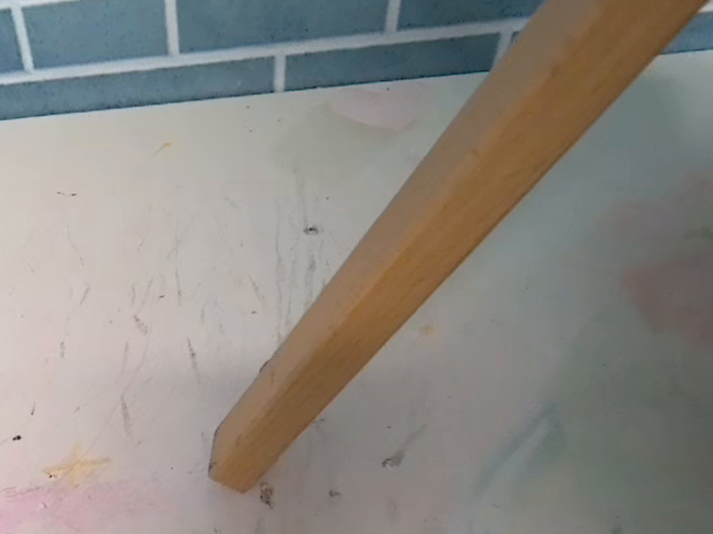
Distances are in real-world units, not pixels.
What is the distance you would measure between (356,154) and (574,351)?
0.463 feet

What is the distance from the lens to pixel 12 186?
12.71 inches

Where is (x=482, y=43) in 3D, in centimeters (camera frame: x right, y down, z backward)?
(6.1, -11.3, -44.8)

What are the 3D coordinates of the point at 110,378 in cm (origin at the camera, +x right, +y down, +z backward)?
(-8.9, 3.7, -23.1)

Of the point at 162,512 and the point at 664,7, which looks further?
the point at 162,512

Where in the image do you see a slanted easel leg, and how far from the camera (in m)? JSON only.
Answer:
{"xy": [481, 149], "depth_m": 0.138}

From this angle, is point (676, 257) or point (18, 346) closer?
point (18, 346)

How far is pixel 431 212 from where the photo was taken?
0.145m

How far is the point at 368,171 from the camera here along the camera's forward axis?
34.1 centimetres

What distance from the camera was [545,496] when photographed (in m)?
0.213

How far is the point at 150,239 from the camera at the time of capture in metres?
0.296

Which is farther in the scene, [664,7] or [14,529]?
[14,529]

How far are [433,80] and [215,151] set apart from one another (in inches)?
4.97

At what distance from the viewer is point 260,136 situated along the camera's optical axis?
1.192 feet

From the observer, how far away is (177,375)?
9.27 inches

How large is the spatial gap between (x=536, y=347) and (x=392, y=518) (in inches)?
3.39

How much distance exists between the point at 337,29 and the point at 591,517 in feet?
0.987

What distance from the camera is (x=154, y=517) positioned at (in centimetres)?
18.9
